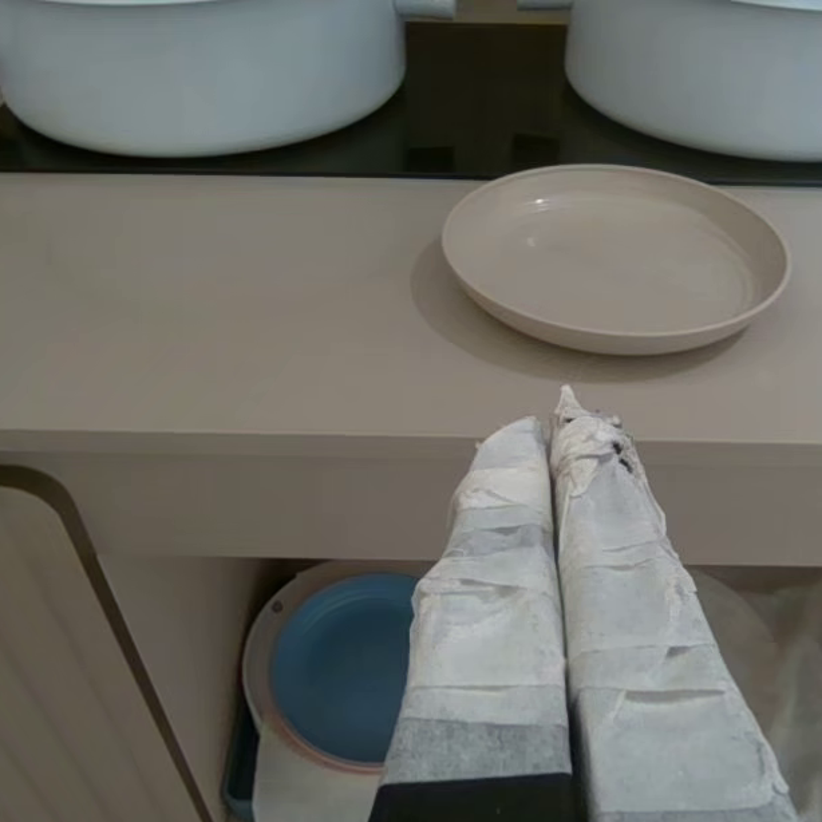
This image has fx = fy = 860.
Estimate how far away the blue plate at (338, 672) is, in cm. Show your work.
Physical span: about 16.9 cm
Opposite edges: (329, 756), (349, 578)
Span in pixels = sqrt((349 - 329)^2 + (756 - 578)^2) = 179 px
Depth = focal length * physical span / span in pixels = 860 * 16.9 / 179 = 81.2 cm
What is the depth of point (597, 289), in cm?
49.4
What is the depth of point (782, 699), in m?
0.787
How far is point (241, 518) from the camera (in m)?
0.448
